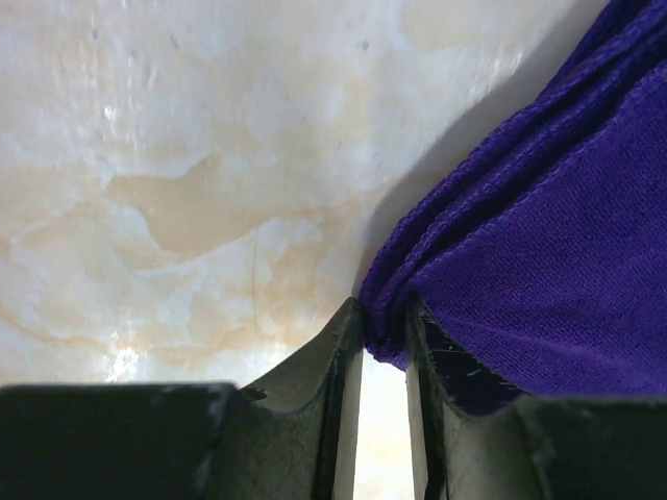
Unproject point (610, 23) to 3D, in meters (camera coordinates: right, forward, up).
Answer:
(0.071, 0.108, 0.059)

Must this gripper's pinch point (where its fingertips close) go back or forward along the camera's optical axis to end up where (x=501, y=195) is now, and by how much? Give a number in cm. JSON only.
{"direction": "back", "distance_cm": 1.8}

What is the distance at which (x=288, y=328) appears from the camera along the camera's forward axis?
0.154 metres

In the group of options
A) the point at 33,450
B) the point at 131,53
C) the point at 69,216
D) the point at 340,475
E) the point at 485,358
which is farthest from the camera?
the point at 485,358

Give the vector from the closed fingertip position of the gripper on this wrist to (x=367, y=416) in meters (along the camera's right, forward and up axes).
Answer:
(-0.003, 0.031, -0.047)

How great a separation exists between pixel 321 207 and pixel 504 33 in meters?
0.067

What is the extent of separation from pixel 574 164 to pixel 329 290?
84 millimetres

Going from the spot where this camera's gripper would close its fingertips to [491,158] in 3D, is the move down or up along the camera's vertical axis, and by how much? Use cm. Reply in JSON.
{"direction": "up", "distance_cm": 4.5}

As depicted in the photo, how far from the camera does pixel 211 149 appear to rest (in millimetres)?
123

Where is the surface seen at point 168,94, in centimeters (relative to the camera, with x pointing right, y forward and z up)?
(-4.0, 11.6, 3.9)

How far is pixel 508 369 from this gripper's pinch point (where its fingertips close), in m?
0.055

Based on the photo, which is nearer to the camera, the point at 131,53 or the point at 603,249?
the point at 131,53

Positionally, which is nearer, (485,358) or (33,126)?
(33,126)

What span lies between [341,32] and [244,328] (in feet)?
0.314

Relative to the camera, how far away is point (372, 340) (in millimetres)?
153

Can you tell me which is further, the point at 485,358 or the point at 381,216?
the point at 485,358

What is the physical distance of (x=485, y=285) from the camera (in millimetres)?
143

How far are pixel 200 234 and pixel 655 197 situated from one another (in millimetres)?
140

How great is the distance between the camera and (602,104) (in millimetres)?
117

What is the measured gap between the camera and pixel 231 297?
0.147 m

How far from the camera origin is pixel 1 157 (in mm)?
123

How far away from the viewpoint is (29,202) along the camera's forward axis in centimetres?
12.9

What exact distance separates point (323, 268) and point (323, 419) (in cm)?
9.5

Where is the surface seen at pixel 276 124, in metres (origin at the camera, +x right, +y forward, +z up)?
(-0.015, 0.120, 0.033)

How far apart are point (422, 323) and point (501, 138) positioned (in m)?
0.055

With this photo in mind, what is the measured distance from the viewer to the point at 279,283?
0.476 ft

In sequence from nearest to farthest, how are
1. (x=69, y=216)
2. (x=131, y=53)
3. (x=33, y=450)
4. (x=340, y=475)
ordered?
(x=33, y=450) → (x=340, y=475) → (x=131, y=53) → (x=69, y=216)
